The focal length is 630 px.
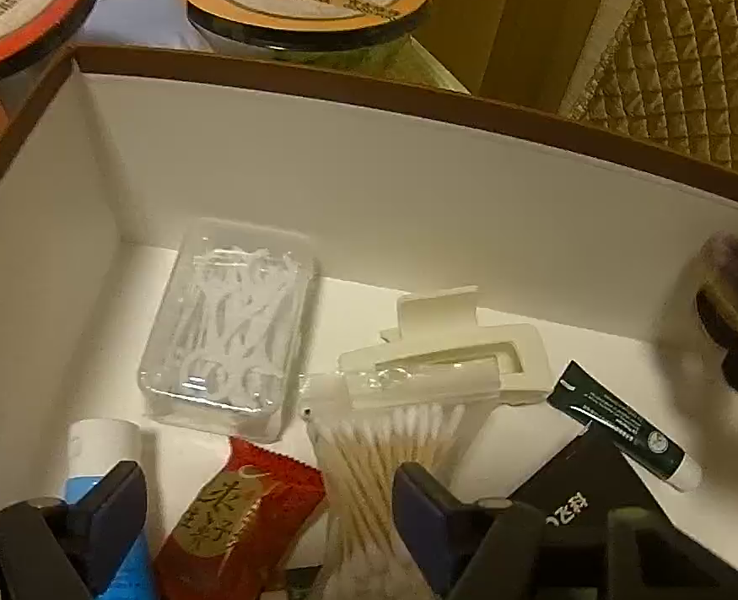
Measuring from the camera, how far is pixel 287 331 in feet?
0.83

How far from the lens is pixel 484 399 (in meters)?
0.25

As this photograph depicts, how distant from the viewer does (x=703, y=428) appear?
0.28 metres

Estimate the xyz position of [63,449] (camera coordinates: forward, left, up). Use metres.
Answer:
(0.229, 0.122, -0.060)

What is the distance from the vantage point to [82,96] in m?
0.21

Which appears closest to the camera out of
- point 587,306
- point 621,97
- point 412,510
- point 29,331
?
point 412,510

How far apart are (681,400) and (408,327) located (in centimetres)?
14.9

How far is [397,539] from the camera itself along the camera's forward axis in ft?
0.59

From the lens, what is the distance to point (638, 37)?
0.65 meters

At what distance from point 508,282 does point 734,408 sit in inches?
5.64

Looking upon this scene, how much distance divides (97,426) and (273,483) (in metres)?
0.07

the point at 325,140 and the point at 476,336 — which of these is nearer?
the point at 325,140

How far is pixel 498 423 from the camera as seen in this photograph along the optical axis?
265 mm

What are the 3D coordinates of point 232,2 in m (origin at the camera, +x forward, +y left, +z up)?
(0.263, 0.058, 0.137)

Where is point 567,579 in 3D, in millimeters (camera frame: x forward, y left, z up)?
(87, -32, -42)

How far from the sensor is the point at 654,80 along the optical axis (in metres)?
0.66

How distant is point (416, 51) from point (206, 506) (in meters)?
0.32

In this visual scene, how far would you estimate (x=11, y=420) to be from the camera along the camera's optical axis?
0.20 meters

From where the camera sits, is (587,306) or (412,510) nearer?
(412,510)

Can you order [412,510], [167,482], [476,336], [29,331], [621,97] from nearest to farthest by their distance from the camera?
1. [412,510]
2. [29,331]
3. [167,482]
4. [476,336]
5. [621,97]

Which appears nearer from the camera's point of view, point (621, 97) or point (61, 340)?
point (61, 340)

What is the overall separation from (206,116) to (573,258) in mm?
157
